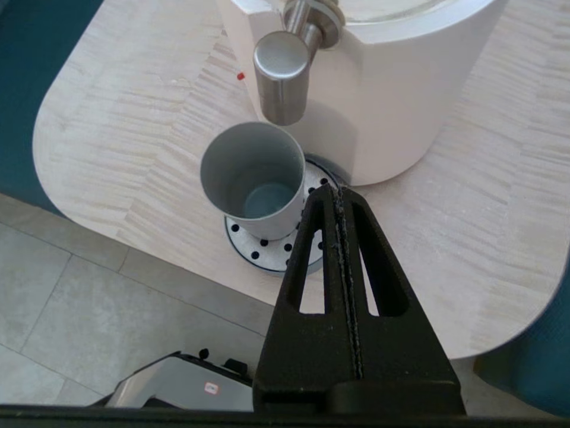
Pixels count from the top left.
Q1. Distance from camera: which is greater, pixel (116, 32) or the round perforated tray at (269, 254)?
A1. pixel (116, 32)

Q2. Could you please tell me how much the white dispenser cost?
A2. I'm sorry, but I can't tell its price from the photo.

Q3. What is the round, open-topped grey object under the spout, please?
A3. It is a cup.

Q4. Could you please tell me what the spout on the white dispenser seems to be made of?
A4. Silver-coloured metal

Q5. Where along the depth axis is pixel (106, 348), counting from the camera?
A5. roughly 1.222 metres

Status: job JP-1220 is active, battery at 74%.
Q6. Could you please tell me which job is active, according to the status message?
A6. The active job is JP-1220.

